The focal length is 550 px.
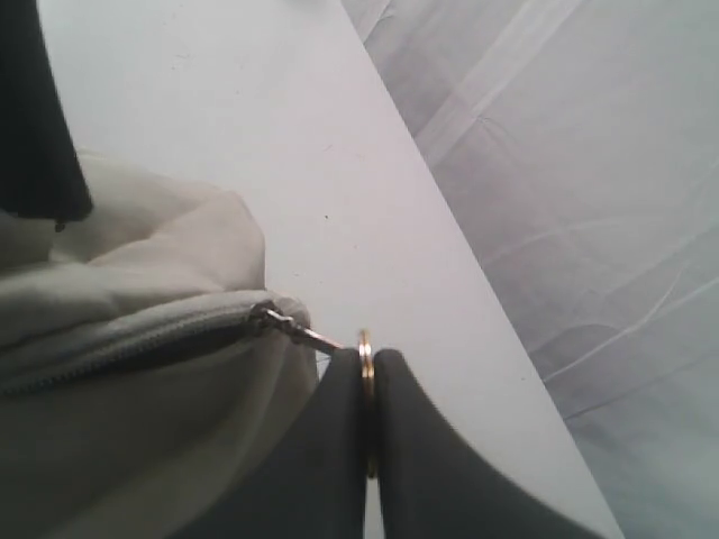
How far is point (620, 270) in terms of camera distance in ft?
1.88

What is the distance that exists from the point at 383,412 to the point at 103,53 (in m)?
0.49

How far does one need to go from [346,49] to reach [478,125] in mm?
204

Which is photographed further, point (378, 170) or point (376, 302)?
point (378, 170)

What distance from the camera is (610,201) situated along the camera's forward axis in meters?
0.58

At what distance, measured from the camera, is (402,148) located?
2.235ft

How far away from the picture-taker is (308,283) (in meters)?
0.46

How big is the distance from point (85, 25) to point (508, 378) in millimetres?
507

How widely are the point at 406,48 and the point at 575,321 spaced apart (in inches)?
18.32

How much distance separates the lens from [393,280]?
0.53 metres

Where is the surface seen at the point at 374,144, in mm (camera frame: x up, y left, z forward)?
(120, -19, 651)

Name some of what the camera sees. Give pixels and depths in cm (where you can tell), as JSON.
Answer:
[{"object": "slider", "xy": [266, 318]}, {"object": "white table", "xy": [225, 112], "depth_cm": 53.1}, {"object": "metal zipper ring", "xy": [366, 347]}]

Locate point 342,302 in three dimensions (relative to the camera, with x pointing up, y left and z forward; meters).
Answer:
(-0.048, 0.014, 0.473)

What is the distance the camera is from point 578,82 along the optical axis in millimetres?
608

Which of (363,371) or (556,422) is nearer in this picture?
(363,371)

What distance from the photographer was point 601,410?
59.3 centimetres

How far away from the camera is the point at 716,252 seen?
504 mm
